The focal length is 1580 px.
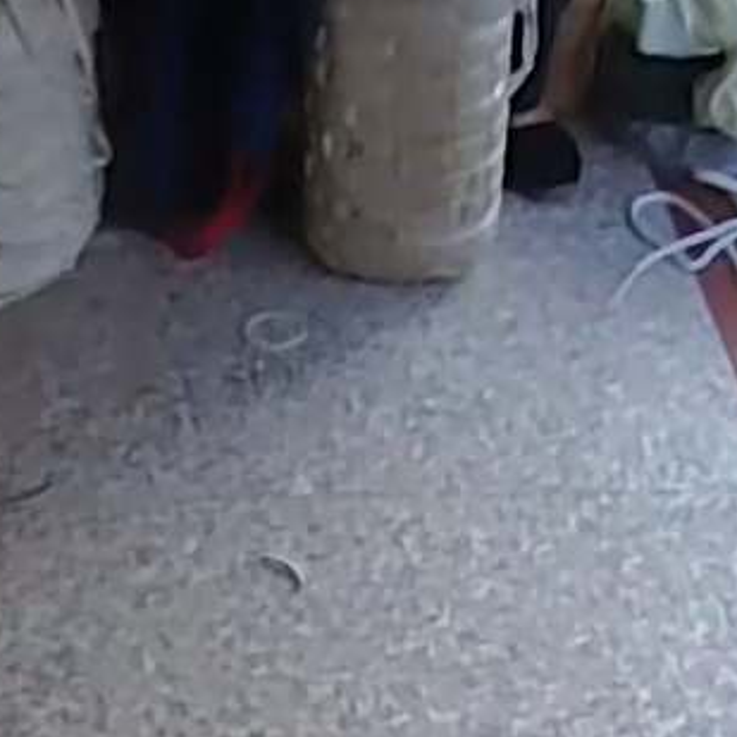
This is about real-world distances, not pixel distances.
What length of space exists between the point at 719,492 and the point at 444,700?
315 millimetres

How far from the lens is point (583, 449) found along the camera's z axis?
1.282 m

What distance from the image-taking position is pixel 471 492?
123.8 cm

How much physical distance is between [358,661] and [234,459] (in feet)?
0.760

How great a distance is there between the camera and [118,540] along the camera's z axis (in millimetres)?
1170

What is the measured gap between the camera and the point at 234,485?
1225mm

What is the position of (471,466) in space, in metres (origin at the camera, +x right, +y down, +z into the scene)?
(0.081, 0.078, 1.261)

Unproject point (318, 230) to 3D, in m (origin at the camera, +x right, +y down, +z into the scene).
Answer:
(-0.046, -0.126, 1.441)

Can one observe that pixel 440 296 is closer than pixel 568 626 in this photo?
No

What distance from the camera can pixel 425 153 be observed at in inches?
54.18

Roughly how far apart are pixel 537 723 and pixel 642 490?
0.258 m

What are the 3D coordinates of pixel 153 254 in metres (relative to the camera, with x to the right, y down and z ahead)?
(-0.203, -0.108, 1.481)

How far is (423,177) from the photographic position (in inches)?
54.59

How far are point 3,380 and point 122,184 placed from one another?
0.269 meters

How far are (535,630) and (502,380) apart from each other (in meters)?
0.287

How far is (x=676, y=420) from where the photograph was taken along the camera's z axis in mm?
1324

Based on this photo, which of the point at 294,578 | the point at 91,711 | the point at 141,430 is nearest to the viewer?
the point at 91,711

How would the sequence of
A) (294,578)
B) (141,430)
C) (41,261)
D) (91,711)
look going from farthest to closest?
(41,261) > (141,430) > (294,578) > (91,711)

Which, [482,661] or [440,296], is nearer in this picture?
[482,661]

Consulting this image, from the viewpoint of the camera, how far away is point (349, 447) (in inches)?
49.87

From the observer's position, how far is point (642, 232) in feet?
5.129

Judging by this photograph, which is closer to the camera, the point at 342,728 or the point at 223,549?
the point at 342,728

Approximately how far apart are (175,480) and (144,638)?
167mm
